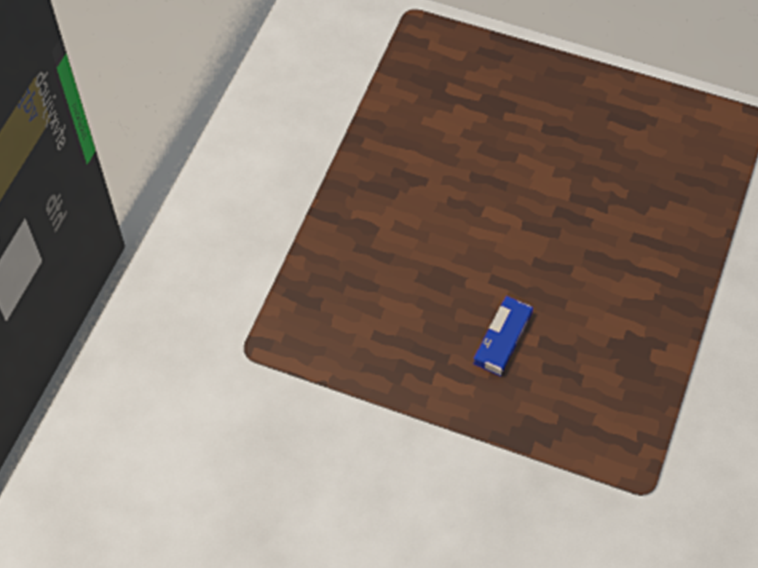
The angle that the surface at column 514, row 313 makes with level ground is 0 deg.
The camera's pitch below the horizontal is 61 deg.
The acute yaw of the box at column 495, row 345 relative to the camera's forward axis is 28 deg.
